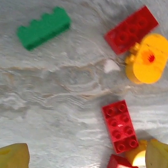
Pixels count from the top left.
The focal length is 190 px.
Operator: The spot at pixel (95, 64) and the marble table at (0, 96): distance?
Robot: 13.2 cm
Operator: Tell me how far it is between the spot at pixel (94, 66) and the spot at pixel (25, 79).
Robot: 9.3 cm
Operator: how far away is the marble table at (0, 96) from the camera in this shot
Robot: 24.2 cm
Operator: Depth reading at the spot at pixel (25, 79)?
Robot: 24.5 cm
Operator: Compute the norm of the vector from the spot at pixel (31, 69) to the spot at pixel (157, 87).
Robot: 17.4 cm
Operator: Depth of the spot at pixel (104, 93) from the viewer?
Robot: 25.6 cm
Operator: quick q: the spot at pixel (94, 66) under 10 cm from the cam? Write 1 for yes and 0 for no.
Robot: 0
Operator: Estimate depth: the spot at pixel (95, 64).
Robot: 25.4 cm
